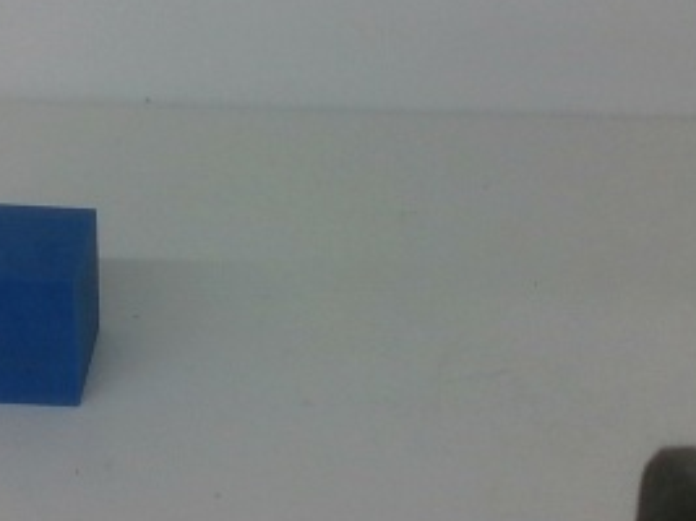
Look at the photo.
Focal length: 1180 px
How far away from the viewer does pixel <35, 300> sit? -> about 38.1 cm
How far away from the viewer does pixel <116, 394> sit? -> about 41.9 cm
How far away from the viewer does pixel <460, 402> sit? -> about 42.6 cm
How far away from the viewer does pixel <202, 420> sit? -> about 40.9 cm
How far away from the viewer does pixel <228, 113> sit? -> about 64.7 cm
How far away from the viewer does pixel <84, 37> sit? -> about 62.7 cm
